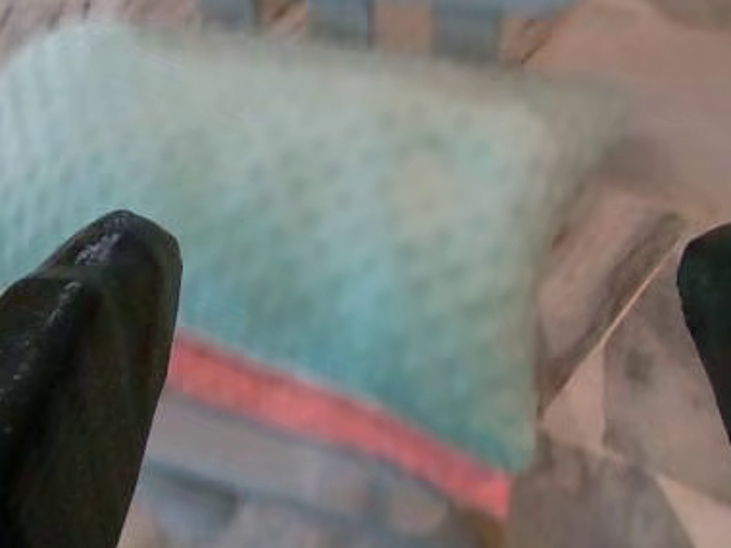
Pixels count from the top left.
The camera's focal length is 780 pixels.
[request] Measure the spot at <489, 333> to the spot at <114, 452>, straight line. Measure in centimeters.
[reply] I'd say 31.5 cm.
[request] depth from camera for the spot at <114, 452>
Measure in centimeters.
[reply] Approximately 8.2 cm.
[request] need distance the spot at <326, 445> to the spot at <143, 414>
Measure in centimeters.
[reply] About 39.1 cm.
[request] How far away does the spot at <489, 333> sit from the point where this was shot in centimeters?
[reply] Close to 38.5 cm.
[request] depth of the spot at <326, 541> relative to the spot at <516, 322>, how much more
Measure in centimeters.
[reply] About 41.6 cm.
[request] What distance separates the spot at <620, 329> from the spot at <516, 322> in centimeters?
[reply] Close to 53.5 cm.
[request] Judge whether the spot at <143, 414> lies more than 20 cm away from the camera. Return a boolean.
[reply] false
